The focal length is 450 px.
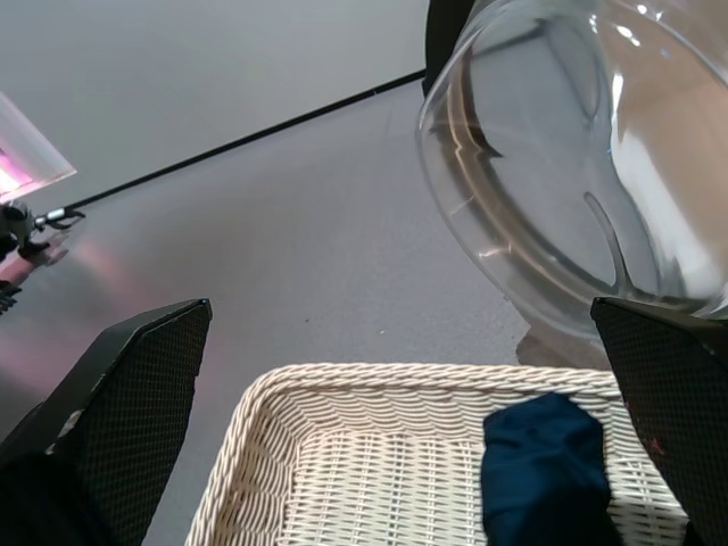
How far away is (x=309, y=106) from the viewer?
2.034m

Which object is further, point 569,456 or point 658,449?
point 569,456

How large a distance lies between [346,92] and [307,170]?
1.697 ft

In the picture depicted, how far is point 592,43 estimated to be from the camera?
24.7 cm

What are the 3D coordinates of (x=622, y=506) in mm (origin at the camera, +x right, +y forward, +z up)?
(163, 275, -146)

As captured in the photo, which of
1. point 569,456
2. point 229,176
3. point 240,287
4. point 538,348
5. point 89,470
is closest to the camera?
point 89,470

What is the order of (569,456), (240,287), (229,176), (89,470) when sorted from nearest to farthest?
1. (89,470)
2. (569,456)
3. (240,287)
4. (229,176)

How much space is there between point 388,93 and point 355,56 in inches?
7.95

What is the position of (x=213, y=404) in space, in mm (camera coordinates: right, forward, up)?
(-329, 986, -293)

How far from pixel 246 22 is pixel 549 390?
6.392 ft

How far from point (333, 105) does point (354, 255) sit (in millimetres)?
1114

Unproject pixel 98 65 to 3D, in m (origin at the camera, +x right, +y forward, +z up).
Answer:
(-1.190, 1.997, 0.939)

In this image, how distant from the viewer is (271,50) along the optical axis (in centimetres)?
186.3

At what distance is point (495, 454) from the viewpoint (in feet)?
0.916

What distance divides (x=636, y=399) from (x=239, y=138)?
232.0cm

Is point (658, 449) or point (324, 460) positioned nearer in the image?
point (658, 449)

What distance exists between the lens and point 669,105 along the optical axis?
0.752 ft

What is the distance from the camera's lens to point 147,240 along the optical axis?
1853 millimetres

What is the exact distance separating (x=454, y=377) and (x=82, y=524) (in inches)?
10.56

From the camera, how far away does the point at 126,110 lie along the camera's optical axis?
7.057 ft

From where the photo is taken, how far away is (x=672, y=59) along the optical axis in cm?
22.0

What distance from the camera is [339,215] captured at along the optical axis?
1.343 m

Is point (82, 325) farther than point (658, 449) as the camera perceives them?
Yes
